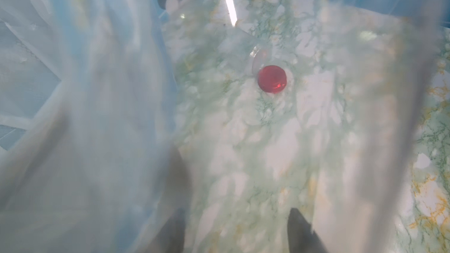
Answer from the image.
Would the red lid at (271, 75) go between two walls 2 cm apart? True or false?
false
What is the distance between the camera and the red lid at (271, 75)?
Depth: 17.0 in.
